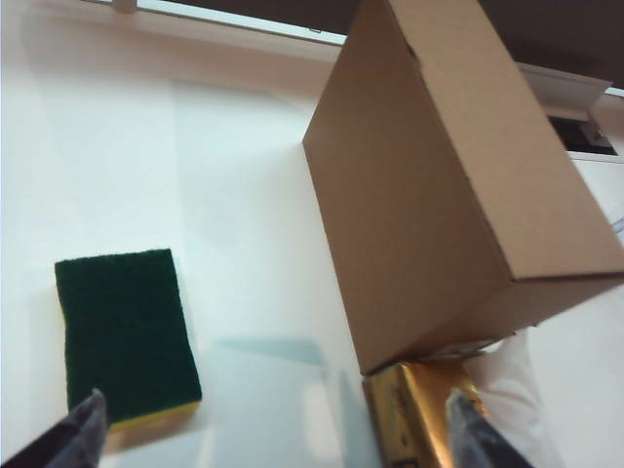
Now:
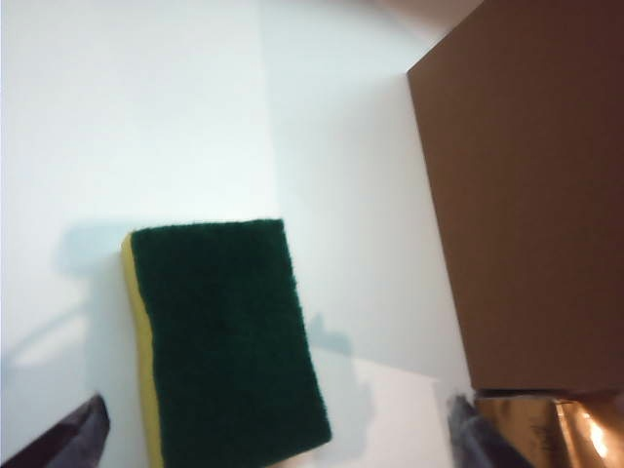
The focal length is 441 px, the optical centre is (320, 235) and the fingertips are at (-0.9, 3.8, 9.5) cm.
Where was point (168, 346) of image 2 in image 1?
[77, 337]
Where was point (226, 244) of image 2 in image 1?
[124, 267]
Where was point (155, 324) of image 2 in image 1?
[69, 322]
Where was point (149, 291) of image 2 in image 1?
[65, 300]
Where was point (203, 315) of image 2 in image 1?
[104, 315]
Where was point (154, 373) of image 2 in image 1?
[66, 355]
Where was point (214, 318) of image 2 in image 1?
[112, 317]
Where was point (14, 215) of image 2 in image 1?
out of view
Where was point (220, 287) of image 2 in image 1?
[119, 296]
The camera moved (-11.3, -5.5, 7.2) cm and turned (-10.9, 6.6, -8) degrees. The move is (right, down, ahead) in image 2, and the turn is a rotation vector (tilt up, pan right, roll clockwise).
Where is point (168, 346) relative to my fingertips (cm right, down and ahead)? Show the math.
Match in image 1: (77, 337)
Lens distortion: small
Corrected for the turn = (77, 337) rotated by (10.9, -6.6, 8) degrees = (5, 216)
Shift in x = 5 - 168 = -163 px
Pixels from centre = 5 - 320 = -315 px
Depth = (focal length × move right - pixels from centre × move ahead) / shift = (441 × (-11.3) - (-315) × 7.2) / (-163) = (-4983.3 - (-2268)) / (-163) = -2715.3 / (-163) = 16.7 cm
Right of the camera = (x - centre x) × depth / focal length = (168 - 320) × 16.7 / 441 = -5.8 cm
Down from the camera = (y - centre y) × depth / focal length = (346 - 235) × 16.7 / 441 = 4.2 cm
Offset = (right, down, depth) - fingertips = (-5.8, 4.2, 16.7) - (-0.9, 3.8, 9.5) = (-4.9, 0.4, 7.2) cm
Between the fingers? no
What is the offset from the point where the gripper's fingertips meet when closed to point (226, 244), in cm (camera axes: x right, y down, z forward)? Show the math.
Match in image 1: (124, 267)
Lens distortion: small
Corrected for the turn = (124, 267) rotated by (10.9, -6.6, 8) degrees = (60, 149)
Shift in x = 60 - 226 = -166 px
Pixels from centre = 60 - 320 = -260 px
Depth = (focal length × move right - pixels from centre × move ahead) / shift = (441 × (-11.3) - (-260) × 7.2) / (-166) = (-4983.3 - (-1872)) / (-166) = -3111.3 / (-166) = 18.7 cm
Right of the camera = (x - centre x) × depth / focal length = (226 - 320) × 18.7 / 441 = -4.0 cm
Down from the camera = (y - centre y) × depth / focal length = (244 - 235) × 18.7 / 441 = 0.4 cm
Offset = (right, down, depth) - fingertips = (-4.0, 0.4, 18.7) - (-0.9, 3.8, 9.5) = (-3.1, -3.4, 9.2) cm
Between the fingers? no
